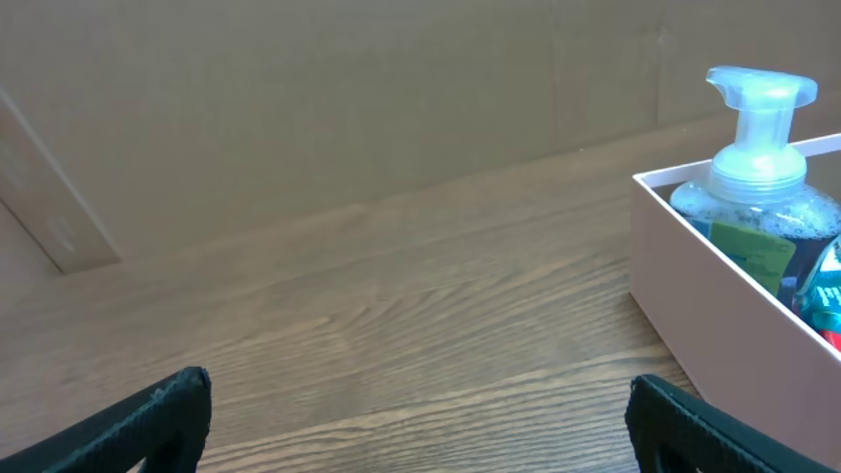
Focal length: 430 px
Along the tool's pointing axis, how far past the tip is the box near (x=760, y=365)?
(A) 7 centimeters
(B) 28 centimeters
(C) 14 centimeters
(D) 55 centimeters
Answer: (A)
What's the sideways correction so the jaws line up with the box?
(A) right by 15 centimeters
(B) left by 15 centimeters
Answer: (A)
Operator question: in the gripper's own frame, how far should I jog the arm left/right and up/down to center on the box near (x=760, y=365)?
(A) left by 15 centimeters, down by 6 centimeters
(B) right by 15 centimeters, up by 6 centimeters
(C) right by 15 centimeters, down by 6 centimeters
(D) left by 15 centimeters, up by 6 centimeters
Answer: (C)
